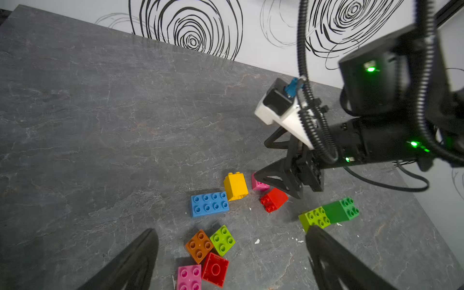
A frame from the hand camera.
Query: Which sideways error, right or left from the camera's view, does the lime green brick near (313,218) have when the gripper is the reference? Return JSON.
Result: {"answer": "right"}
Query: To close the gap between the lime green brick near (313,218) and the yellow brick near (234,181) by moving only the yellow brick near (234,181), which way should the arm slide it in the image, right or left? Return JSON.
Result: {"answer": "right"}
